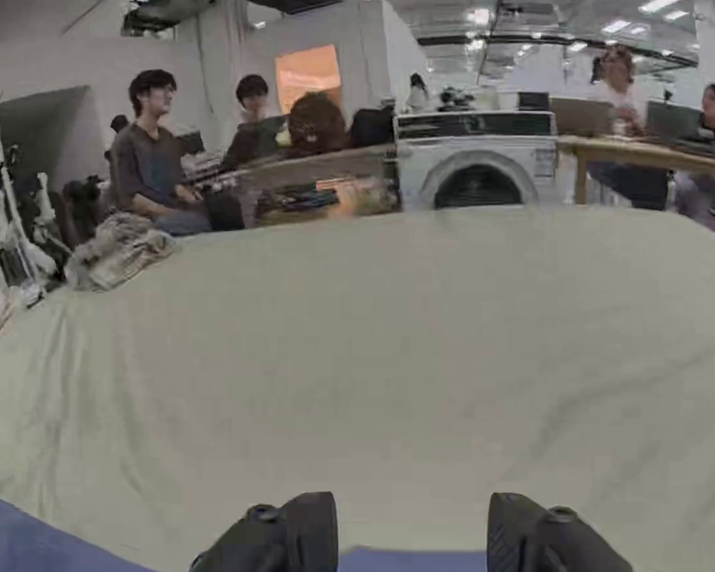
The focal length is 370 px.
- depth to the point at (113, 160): 150.3 cm
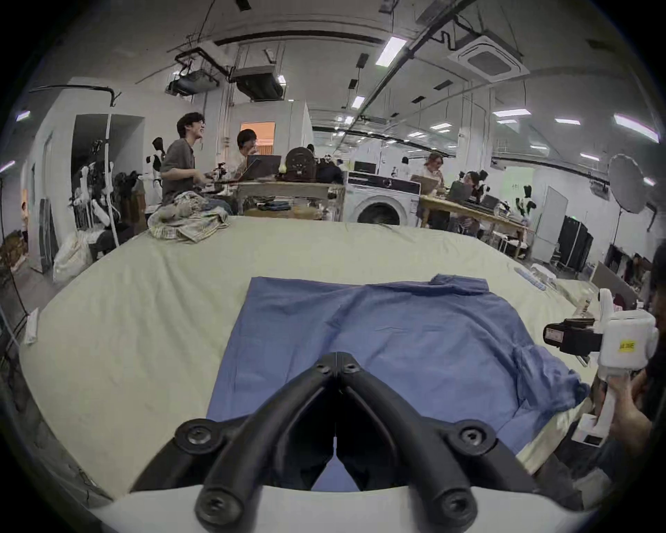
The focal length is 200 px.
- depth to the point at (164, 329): 24.8 cm
